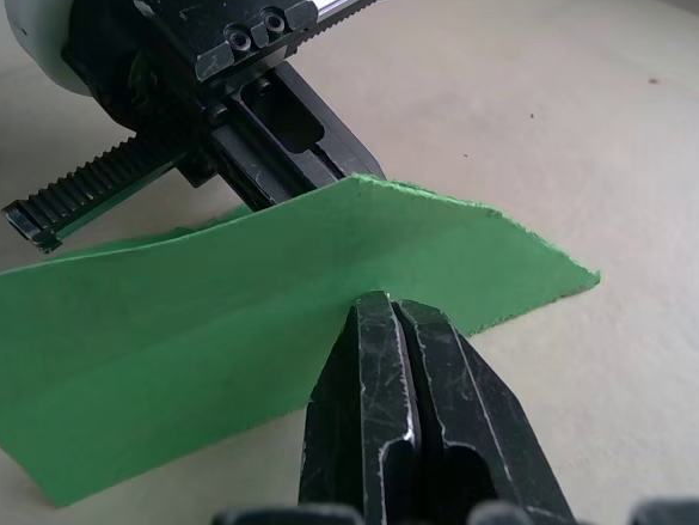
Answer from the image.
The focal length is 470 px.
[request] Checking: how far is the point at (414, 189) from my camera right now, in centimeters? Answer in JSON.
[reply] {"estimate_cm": 9.2}
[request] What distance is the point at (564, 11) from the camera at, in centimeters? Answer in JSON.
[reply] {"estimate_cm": 22.3}
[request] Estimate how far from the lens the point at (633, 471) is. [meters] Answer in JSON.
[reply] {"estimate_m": 0.106}
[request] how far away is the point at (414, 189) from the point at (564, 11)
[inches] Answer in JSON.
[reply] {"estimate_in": 7.6}
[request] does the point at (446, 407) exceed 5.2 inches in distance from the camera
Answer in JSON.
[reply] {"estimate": false}
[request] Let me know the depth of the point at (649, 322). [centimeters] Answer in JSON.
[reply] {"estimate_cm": 12.5}
